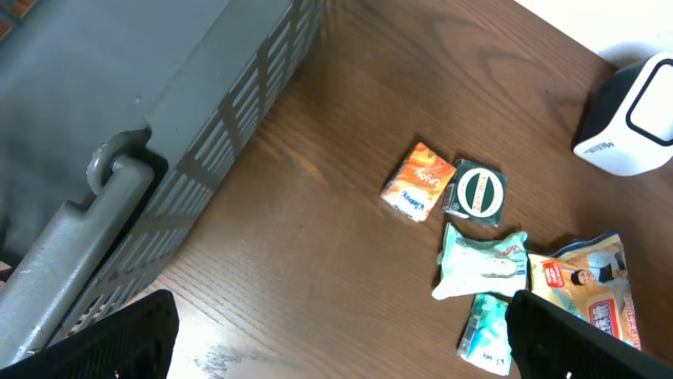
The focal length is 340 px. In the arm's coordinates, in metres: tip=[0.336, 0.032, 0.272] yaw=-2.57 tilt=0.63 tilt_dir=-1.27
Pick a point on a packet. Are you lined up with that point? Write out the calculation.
Packet: pixel (485, 266)
Where the gripper would land if lowered vertically: (288, 260)
Gap right in the picture: about 0.208 m
Gap up in the picture: about -0.005 m
Picture right, in the arm's axes = (cos(yaw), sin(yaw)) = (cos(-2.57), sin(-2.57)) = (-0.841, -0.541)
Picture up, in the arm's axes = (-sin(yaw), cos(yaw)) = (0.541, -0.841)
Move = gap right * picture right + gap up * picture up = 0.208 * (-0.841, -0.541) + (-0.005) * (0.541, -0.841) = (-0.178, -0.108) m
Goal = tip + move = (0.336, 0.032) + (-0.178, -0.108) = (0.158, -0.076) m
Length of the move = sqrt((-0.178)^2 + (-0.108)^2) = 0.208 m
Lined up (within 0.02 m)? 0.208 >= 0.02, so no
